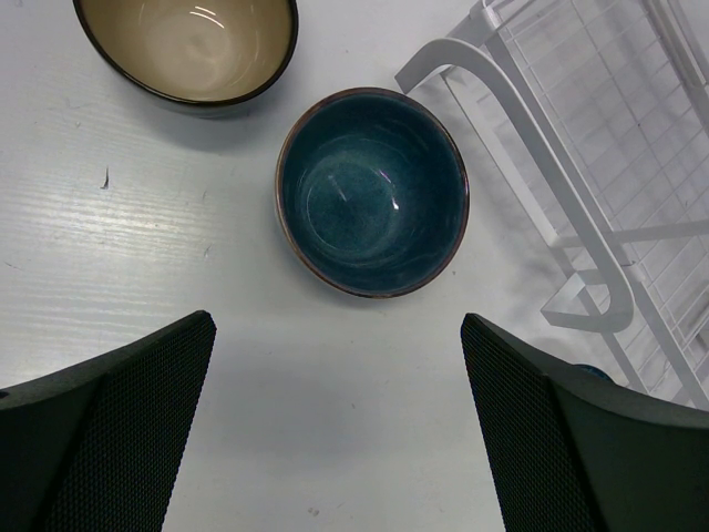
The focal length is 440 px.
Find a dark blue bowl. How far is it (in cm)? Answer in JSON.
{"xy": [372, 180], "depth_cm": 34.7}
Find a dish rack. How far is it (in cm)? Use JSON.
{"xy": [582, 96], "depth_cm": 44.6}
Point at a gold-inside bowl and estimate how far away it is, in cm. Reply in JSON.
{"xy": [197, 52], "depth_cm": 30.3}
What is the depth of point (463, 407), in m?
0.38
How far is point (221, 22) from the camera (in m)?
0.30
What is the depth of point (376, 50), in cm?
36.3
